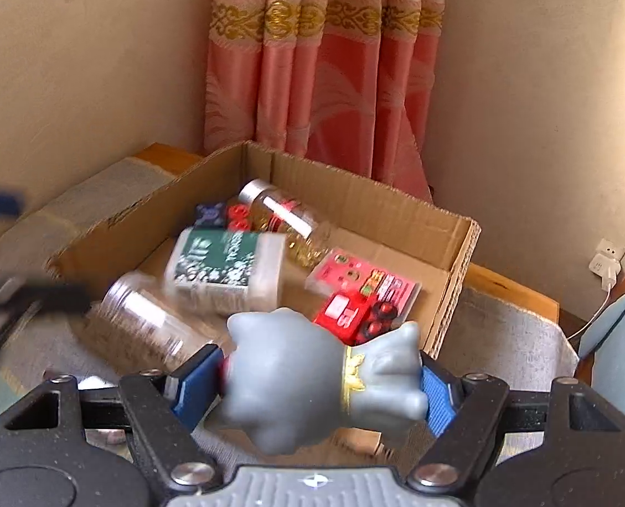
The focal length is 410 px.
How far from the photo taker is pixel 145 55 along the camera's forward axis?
472 mm

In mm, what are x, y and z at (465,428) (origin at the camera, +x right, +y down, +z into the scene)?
(29, 33, 68)

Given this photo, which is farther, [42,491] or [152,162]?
[152,162]

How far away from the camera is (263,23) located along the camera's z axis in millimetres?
483

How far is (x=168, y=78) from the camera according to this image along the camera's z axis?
52.8 centimetres

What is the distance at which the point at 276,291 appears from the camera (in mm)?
282

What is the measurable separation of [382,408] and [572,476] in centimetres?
6.8

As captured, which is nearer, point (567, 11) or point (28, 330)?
point (28, 330)

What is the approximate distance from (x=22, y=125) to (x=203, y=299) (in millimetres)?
308

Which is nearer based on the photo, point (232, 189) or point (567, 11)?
point (232, 189)

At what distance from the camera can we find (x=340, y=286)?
1.104 ft

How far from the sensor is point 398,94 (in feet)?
2.343

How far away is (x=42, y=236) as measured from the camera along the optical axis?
0.366 metres

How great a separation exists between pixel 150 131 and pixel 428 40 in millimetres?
627

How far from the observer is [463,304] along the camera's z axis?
370mm

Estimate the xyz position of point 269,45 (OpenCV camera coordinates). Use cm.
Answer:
(-5.7, -27.2, 48.7)

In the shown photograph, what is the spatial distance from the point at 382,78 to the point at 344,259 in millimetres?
475

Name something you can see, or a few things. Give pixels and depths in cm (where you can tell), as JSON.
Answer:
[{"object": "open cardboard box", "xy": [357, 201], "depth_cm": 39.4}, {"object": "green label", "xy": [223, 267], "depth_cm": 28.7}, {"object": "pink curtain", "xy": [329, 19]}, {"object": "red toy car", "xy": [357, 317], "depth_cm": 28.3}, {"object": "wall socket", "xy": [609, 259], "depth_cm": 90.6}, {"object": "pink packet", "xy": [362, 281]}]
